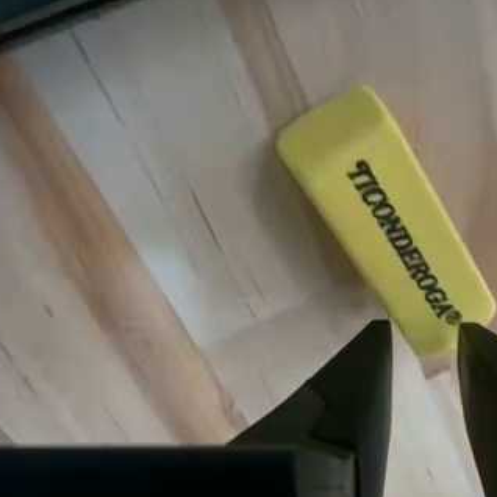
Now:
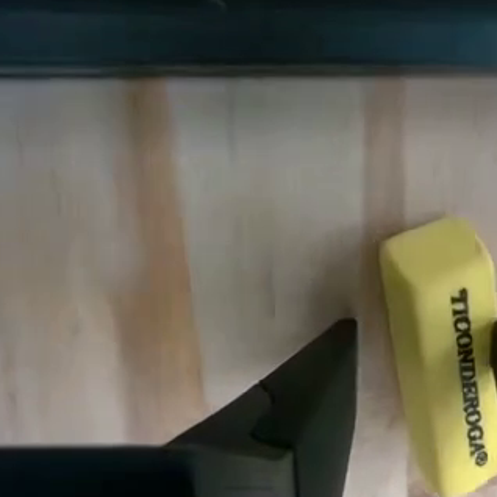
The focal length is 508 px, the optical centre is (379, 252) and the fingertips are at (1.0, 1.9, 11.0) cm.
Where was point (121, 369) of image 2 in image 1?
[106, 335]
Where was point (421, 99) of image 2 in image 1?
out of view
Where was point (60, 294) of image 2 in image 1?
[19, 284]
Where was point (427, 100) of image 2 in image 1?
out of view
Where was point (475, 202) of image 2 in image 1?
[379, 63]
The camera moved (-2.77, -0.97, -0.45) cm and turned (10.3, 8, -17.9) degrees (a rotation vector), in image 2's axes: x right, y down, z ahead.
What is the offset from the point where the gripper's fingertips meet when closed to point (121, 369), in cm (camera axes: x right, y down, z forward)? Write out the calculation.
Same point in image 1: (106, 335)
Lens distortion: small
Corrected for the turn = (106, 335) rotated by (-10.3, -8, 17.9) degrees = (-34, 330)
Parallax in x = -34 − 121 = -155 px
Pixels from centre = -34 − 379 = -413 px
Depth = (focal length × move right − pixels from centre × move ahead) ÷ parallax = (508 × (-2.77) − (-413) × (-0.45)) ÷ (-155) = (-1407.16 − 185.85) ÷ (-155) = -1593.01 ÷ (-155) = 10.3 cm
Right of the camera = (x − centre x) × depth ÷ focal length = (121 − 379) × 10.3 ÷ 508 = -5.2 cm
Down from the camera = (y − centre y) × depth ÷ focal length = (369 − 252) × 10.3 ÷ 508 = 2.4 cm
Offset = (right, down, depth) − fingertips = (-5.2, 2.4, 10.3) − (1.0, 1.9, 11.0) = (-6.2, 0.5, -0.7) cm
Would the fingertips close on that exact spot? no
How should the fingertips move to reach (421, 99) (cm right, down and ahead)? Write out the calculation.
Same point in image 1: out of view, so can't triangulate
Depth by eye ≈ 10.7 cm
Right of the camera = (x − centre x) × depth ÷ focal length = (421 − 379) × 10.7 ÷ 508 = 0.9 cm
Down from the camera = (y − centre y) × depth ÷ focal length = (99 − 252) × 10.7 ÷ 508 = -3.2 cm
Offset = (right, down, depth) − fingertips = (0.9, -3.2, 10.7) − (1.0, 1.9, 11.0) = (-0.1, -5.1, -0.3) cm
Would the fingertips close on that exact spot? no
